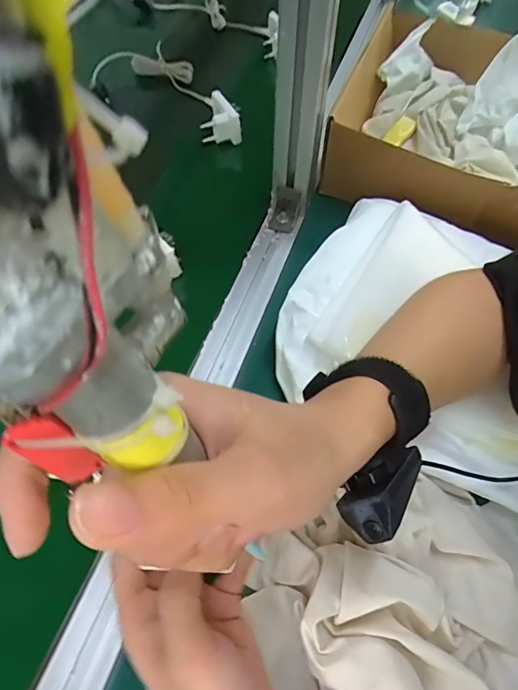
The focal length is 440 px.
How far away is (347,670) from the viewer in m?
0.231

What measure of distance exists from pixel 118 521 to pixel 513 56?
60.8cm

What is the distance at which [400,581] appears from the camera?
9.99 inches

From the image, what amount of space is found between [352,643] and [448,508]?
12.6 cm

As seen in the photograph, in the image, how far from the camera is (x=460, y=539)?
29.3 cm

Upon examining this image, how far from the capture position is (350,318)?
0.371 m

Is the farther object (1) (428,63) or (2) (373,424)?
(1) (428,63)

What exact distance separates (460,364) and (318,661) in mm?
214

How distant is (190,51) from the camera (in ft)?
2.651

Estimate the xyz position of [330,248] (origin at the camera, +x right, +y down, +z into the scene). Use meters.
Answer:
(0.067, -0.088, 0.411)

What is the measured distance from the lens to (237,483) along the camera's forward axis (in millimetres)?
132

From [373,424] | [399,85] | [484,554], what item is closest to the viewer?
[373,424]

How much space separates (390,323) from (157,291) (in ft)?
0.795

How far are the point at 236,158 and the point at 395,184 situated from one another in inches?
9.17

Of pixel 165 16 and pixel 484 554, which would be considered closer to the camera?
pixel 484 554

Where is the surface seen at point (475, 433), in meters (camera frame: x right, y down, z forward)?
(0.174, 0.071, 0.337)

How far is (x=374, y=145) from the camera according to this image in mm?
447

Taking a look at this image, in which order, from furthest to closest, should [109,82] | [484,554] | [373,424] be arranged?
1. [109,82]
2. [484,554]
3. [373,424]

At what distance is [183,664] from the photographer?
20.3 cm

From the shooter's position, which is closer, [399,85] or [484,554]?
[484,554]

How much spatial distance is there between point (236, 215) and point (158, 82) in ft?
0.686

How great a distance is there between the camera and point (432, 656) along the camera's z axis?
240 millimetres

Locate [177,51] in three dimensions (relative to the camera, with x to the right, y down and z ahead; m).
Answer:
(-0.141, -0.511, 0.821)
